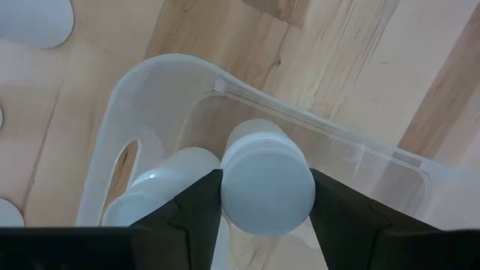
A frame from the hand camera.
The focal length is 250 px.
Query: Sideways and up-down adjustment to point the claw at the basket near [150, 97]? Use a full sentence.
Result: You point straight at the basket near [150, 97] after moving 68 mm to the left and 24 mm up.
Query: How far past the fingertips, in the pointing direction, is the basket near [150, 97]? Use a full sentence.
Result: Ignoring sideways offset, the basket near [150, 97] is ahead of the fingertips along the approach axis by 60 mm.
Query: Give me the depth of the pill bottle near [267, 184]. Use a full sentence.
Result: From the lens, the pill bottle near [267, 184] is about 91 mm away.
